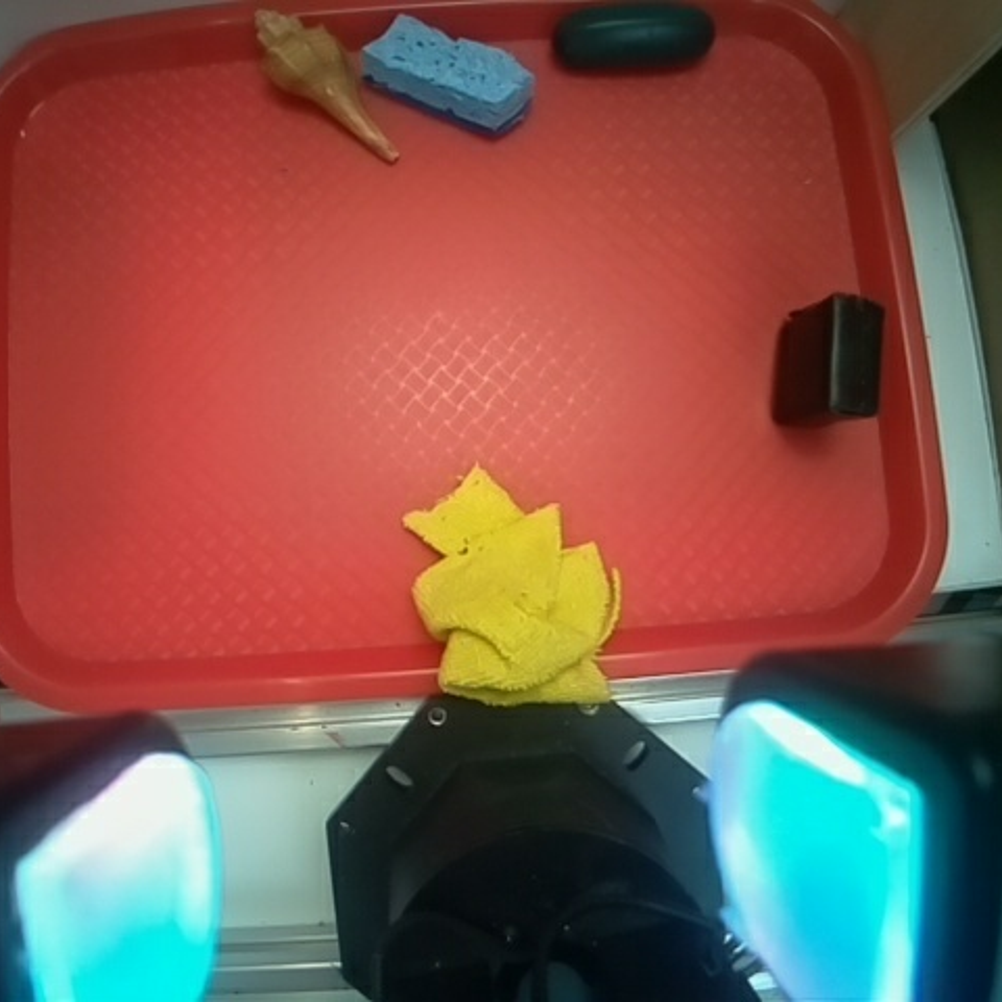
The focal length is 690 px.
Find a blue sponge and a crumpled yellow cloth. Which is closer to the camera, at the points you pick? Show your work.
Blue sponge: at (447, 72), depth ≈ 30.0 cm
Crumpled yellow cloth: at (516, 591), depth ≈ 25.8 cm
Depths: 25.8 < 30.0
Answer: crumpled yellow cloth
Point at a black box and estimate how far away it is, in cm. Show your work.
Position in the image: (829, 362)
Edge pixels: (825, 422), (831, 295)
Size in the image = √((831 - 825)² + (422 - 295)²) = 127 px
Actual size ≈ 5.3 cm
Distance = focal length × actual size / size in the image = 690 × 5.3 / 127 = 28.8 cm
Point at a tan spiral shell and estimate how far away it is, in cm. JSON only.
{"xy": [322, 80], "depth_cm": 30.1}
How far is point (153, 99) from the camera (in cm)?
30.9
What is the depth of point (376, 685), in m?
0.280
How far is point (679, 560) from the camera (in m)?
0.305
